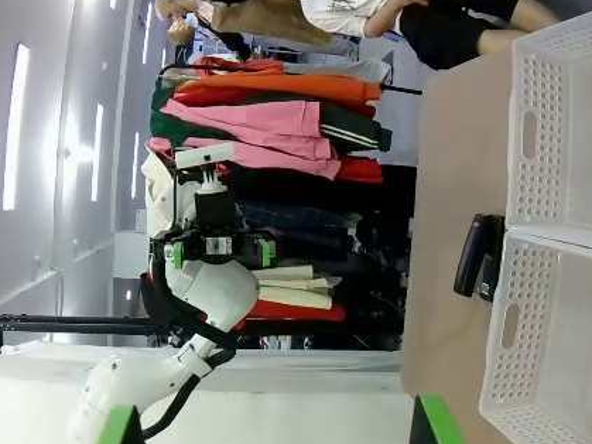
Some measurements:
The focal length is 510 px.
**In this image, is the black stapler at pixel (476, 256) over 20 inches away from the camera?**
Yes

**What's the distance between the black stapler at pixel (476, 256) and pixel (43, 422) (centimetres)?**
~163.2 centimetres

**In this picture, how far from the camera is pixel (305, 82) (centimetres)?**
Roughly 182.2 centimetres.

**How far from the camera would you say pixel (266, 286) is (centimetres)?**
I'd estimate 194.8 centimetres.

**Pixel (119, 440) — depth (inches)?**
About 4.4 inches.

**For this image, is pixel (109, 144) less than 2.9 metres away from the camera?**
No

